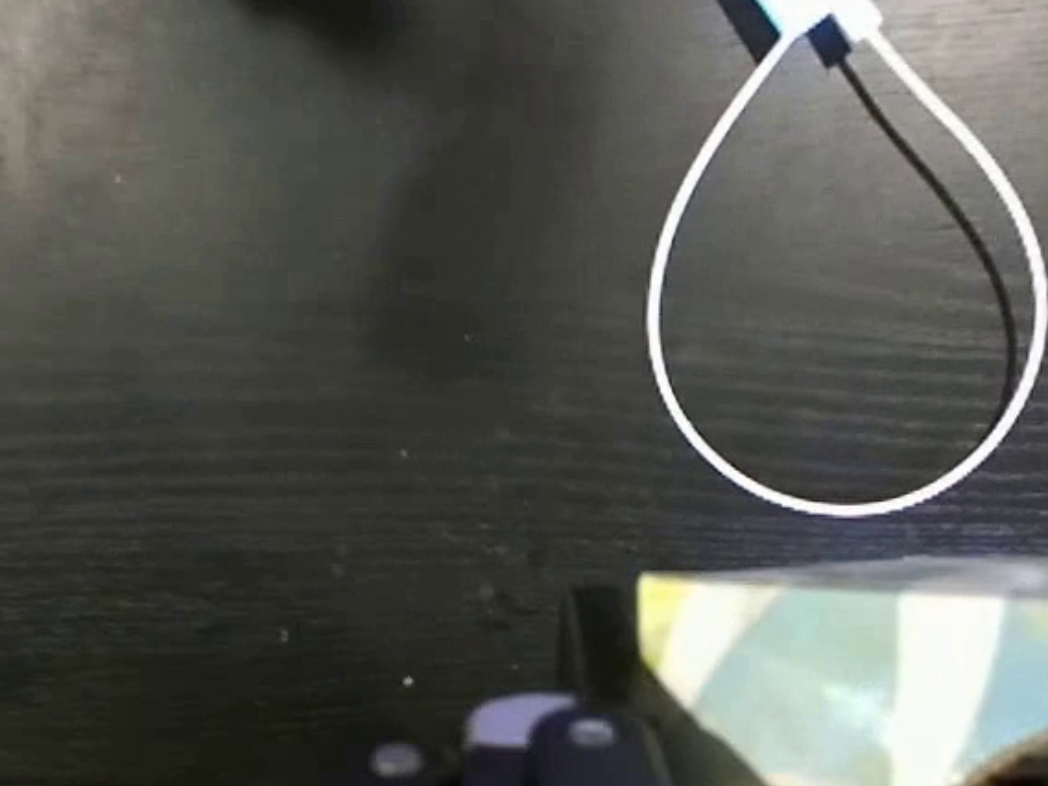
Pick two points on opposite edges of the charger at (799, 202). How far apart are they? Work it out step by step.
True size ≈ 12.1 cm
Edges: (672, 202), (1021, 202)
Apparent size = 1021 − 672 = 349 px
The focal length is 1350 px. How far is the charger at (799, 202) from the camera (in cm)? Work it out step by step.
Distance = focal length × true size / apparent size = 1350 × 12.1 / 349 = 46.8 cm
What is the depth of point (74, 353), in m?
0.537
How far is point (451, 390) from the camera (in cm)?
52.0
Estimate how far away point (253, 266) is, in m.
0.520
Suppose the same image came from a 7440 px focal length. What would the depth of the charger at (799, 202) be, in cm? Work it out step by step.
Distance = focal length × true size / apparent size = 7440 × 12.1 / 349 = 257.9 cm
